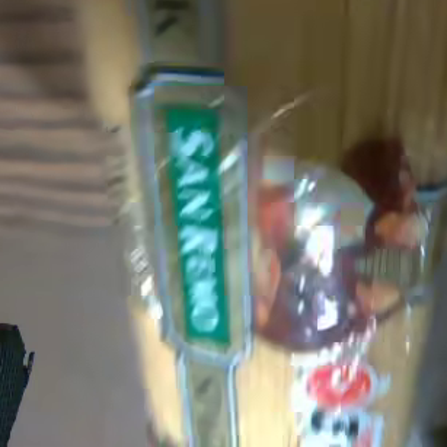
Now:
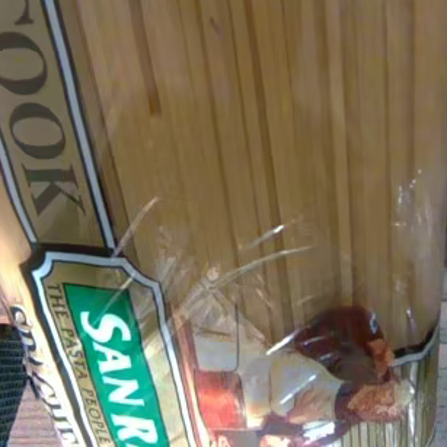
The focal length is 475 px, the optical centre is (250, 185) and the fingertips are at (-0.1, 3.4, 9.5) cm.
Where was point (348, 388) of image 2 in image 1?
[377, 211]
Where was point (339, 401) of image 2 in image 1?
[369, 225]
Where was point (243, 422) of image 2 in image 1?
[291, 234]
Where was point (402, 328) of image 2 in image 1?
[426, 166]
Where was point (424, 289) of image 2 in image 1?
out of view
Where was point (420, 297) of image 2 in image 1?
[444, 143]
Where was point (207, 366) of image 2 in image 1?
[267, 178]
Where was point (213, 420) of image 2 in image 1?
[267, 231]
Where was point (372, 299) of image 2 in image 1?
[406, 137]
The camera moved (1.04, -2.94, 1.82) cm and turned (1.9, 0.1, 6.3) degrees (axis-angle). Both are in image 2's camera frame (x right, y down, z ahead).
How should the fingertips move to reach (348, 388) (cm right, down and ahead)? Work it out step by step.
Same point in image 1: (377, 211)
Lens distortion: small
With the camera's turn undone = (377, 211) rotated by (-1.9, -0.1, -6.3) degrees = (379, 213)
Shift in y = 213 - 388 = -175 px
Pixels from centre = 213 - 185 = 28 px
Depth = (focal length * move down - pixels from centre * move ahead) / shift = (475 * (-2.94) - 28 * 1.82) / (-175) = (-1396.5 - 50.96) / (-175) = -1447.46 / (-175) = 8.3 cm
Right of the camera = (x - centre x) * depth / focal length = (348 - 250) * 8.3 / 475 = 1.7 cm
Down from the camera = (y - centre y) * depth / focal length = (388 - 185) * 8.3 / 475 = 3.5 cm
From the fingertips = (right, down, depth) - fingertips = (1.7, 3.5, 8.3) - (-0.1, 3.4, 9.5) = (1.8, 0.1, -1.2) cm
Between the fingers? yes
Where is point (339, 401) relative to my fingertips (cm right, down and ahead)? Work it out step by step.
Same point in image 1: (369, 225)
Lens distortion: small
With the camera's turn undone = (369, 225) rotated by (-1.9, -0.1, -6.3) degrees = (373, 228)
Shift in y = 228 - 401 = -173 px
Pixels from centre = 228 - 185 = 43 px
Depth = (focal length * move down - pixels from centre * move ahead) / shift = (475 * (-2.94) - 43 * 1.82) / (-173) = (-1396.5 - 78.26) / (-173) = -1474.76 / (-173) = 8.5 cm
Right of the camera = (x - centre x) * depth / focal length = (339 - 250) * 8.5 / 475 = 1.6 cm
Down from the camera = (y - centre y) * depth / focal length = (401 - 185) * 8.5 / 475 = 3.9 cm
From the fingertips = (right, down, depth) - fingertips = (1.6, 3.9, 8.5) - (-0.1, 3.4, 9.5) = (1.7, 0.5, -1.0) cm
Between the fingers? yes
